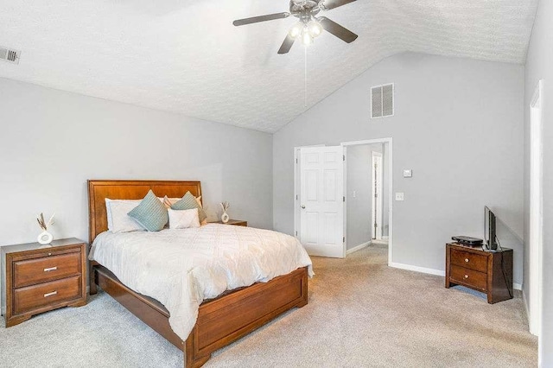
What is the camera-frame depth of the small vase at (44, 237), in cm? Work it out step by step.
Opposite edges: (37, 237), (53, 237)
Real size across the line of sight ~ 17.3 cm
Size in the image = 53 - 37 = 16 px
Focal length ~ 290 px
Depth = focal length * real size / size in the image = 290 * 17.3 / 16 = 313.6 cm
